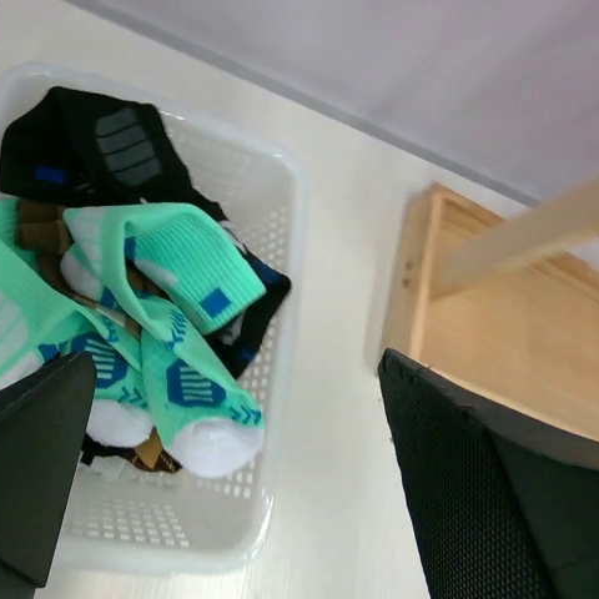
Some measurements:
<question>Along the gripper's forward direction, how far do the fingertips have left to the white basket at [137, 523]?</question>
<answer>Roughly 1.9 cm.</answer>
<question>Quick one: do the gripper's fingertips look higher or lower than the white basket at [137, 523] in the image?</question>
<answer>Higher.</answer>
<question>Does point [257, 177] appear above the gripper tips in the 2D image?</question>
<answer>Yes.</answer>
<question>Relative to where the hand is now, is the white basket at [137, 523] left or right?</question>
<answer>Left.</answer>
